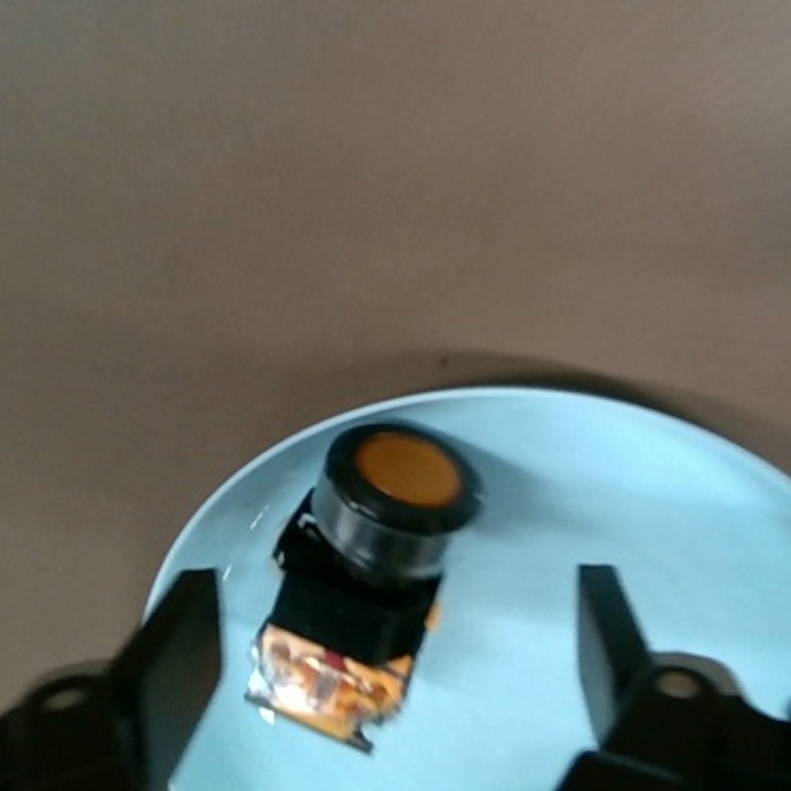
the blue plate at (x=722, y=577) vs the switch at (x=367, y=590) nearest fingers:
the switch
